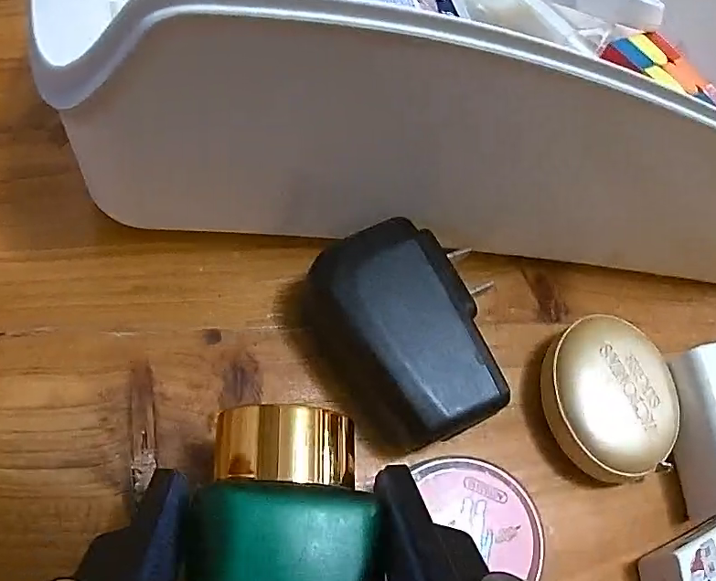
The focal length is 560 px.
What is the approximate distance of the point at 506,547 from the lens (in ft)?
0.395

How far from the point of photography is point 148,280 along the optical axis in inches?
5.84

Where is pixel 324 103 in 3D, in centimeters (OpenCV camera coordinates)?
(-0.6, -3.9, 11.3)

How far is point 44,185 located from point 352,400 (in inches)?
4.53

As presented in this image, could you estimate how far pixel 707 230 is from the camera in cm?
16.9

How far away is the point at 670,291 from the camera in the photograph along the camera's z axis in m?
0.207

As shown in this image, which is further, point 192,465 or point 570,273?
point 570,273

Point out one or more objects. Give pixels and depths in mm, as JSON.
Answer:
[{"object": "coloured cube", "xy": [657, 59], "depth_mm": 195}, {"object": "gold lid", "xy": [285, 448], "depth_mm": 104}, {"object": "green jar", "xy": [283, 557], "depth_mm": 87}, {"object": "black plug adapter", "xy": [404, 333], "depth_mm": 135}, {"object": "gold round case", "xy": [614, 397], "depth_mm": 151}, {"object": "white storage bin", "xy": [368, 132], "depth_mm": 123}]

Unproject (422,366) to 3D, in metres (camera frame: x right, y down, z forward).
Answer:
(0.016, 0.018, 0.133)

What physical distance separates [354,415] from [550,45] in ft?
0.334

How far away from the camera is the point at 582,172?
140 millimetres

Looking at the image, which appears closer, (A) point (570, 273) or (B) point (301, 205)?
(B) point (301, 205)

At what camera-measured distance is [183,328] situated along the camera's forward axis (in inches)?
5.67

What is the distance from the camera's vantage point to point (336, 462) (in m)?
0.107

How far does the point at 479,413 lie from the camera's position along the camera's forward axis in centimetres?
13.4

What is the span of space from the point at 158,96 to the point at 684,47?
308 mm

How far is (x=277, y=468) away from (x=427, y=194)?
0.269ft

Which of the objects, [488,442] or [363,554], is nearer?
[363,554]
